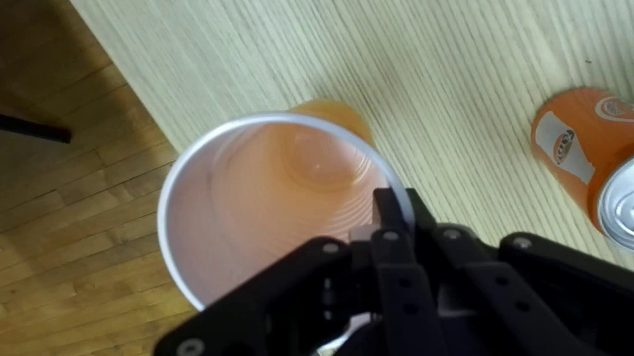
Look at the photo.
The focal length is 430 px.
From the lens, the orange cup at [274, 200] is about 8.7 inches away.
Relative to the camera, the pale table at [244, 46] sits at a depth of 11.5 inches.
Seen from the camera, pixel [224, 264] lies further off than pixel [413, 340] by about 3.9 inches.
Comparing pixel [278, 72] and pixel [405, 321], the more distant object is pixel [278, 72].
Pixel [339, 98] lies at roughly 11.6 inches from the camera.
